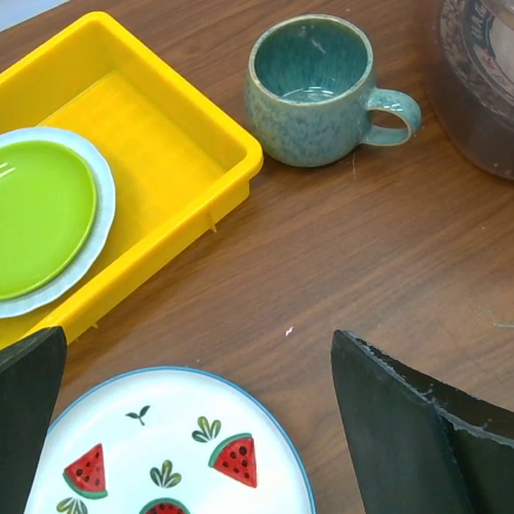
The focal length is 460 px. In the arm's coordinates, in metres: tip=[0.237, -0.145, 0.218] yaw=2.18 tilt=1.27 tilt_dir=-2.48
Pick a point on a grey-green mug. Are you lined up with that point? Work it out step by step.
Grey-green mug: pixel (312, 93)
Spot straight below the gripper: (252, 410)
Offset right in the picture ≈ 0.063 m
Offset up in the picture ≈ 0.277 m
Picture right, in the arm's axes = (cos(yaw), sin(yaw)) = (cos(2.18), sin(2.18)) = (-0.572, 0.820)
Picture up, in the arm's axes = (-sin(yaw), cos(yaw)) = (-0.820, -0.572)
Move = offset right × picture right + offset up × picture up = 0.063 × (-0.572, 0.820) + 0.277 × (-0.820, -0.572) = (-0.263, -0.107) m
Target = tip + move = (0.237, -0.145) + (-0.263, -0.107) = (-0.026, -0.252) m
Length of the move = √((-0.263)² + (-0.107)²) = 0.284 m
Lined up (within 0.02 m)? 0.284 ≥ 0.02, so no
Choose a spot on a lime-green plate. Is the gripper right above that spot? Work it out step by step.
Lime-green plate: pixel (14, 219)
Spot straight below the gripper: (252, 410)
Offset right in the picture ≈ -0.195 m
Offset up in the picture ≈ 0.156 m
Picture right, in the arm's axes = (cos(yaw), sin(yaw)) = (cos(2.18), sin(2.18)) = (-0.572, 0.820)
Picture up, in the arm's axes = (-sin(yaw), cos(yaw)) = (-0.820, -0.572)
Move = offset right × picture right + offset up × picture up = -0.195 × (-0.572, 0.820) + 0.156 × (-0.820, -0.572) = (-0.016, -0.249) m
Target = tip + move = (0.237, -0.145) + (-0.016, -0.249) = (0.221, -0.394) m
Length of the move = √((-0.016)² + (-0.249)²) = 0.250 m
Lined up (within 0.02 m)? 0.250 ≥ 0.02, so no
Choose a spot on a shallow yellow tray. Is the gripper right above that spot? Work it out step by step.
Shallow yellow tray: pixel (184, 161)
Spot straight below the gripper: (252, 410)
Offset right in the picture ≈ -0.058 m
Offset up in the picture ≈ 0.222 m
Picture right, in the arm's axes = (cos(yaw), sin(yaw)) = (cos(2.18), sin(2.18)) = (-0.572, 0.820)
Picture up, in the arm's axes = (-sin(yaw), cos(yaw)) = (-0.820, -0.572)
Move = offset right × picture right + offset up × picture up = -0.058 × (-0.572, 0.820) + 0.222 × (-0.820, -0.572) = (-0.149, -0.175) m
Target = tip + move = (0.237, -0.145) + (-0.149, -0.175) = (0.088, -0.320) m
Length of the move = √((-0.149)² + (-0.175)²) = 0.230 m
Lined up (within 0.02 m)? 0.230 ≥ 0.02, so no
